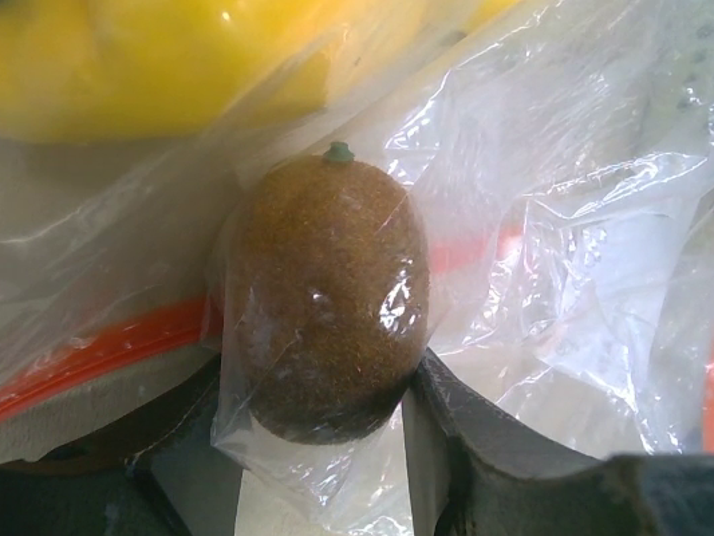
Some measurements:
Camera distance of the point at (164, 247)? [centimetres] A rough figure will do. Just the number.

13

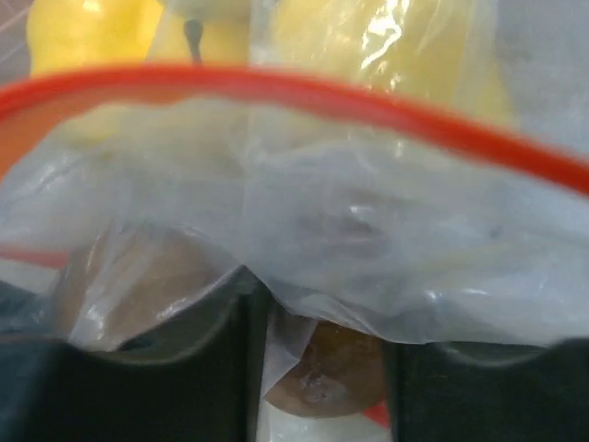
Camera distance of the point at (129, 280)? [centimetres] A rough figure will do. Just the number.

15

